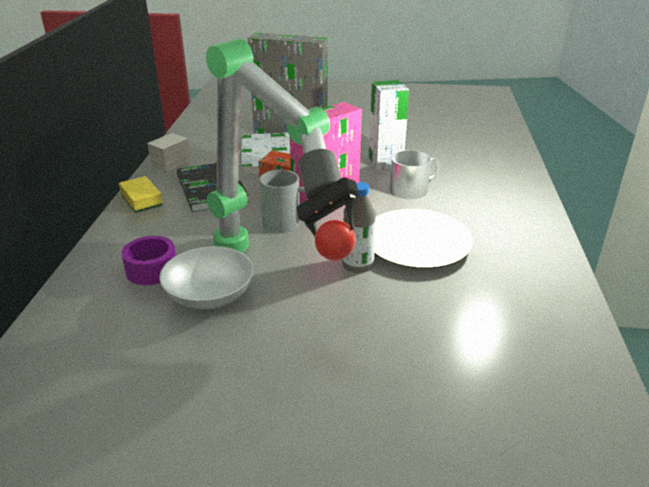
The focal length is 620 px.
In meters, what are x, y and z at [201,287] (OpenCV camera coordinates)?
(-0.227, 0.082, 1.141)

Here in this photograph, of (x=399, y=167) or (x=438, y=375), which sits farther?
(x=399, y=167)

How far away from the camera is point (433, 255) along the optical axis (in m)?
1.232

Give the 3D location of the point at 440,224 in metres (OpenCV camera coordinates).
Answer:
(0.246, -0.041, 1.314)

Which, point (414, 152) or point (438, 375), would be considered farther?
point (414, 152)

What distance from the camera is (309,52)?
1.590 m

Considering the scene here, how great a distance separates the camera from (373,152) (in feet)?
5.151

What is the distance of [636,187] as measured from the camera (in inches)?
83.61

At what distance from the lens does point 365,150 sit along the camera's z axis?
1.661 m

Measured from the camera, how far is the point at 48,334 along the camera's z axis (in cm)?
103.9

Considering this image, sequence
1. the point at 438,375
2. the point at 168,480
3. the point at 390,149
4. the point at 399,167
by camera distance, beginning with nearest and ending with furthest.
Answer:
the point at 168,480, the point at 438,375, the point at 399,167, the point at 390,149

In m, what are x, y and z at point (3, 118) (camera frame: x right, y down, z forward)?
(-0.694, -0.271, 1.334)

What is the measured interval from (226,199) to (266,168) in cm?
28.5

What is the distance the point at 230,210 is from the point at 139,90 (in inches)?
42.33

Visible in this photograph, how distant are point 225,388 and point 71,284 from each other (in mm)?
416

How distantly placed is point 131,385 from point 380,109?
2.853ft

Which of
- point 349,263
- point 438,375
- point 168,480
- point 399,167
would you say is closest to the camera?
point 168,480

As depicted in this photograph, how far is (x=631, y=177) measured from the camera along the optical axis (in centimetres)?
217.0

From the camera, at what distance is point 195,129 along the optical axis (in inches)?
70.14

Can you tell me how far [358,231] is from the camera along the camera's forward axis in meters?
1.136

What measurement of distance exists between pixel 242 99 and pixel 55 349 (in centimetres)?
118.4

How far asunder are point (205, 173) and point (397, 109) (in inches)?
19.25

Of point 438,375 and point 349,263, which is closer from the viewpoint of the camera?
point 438,375
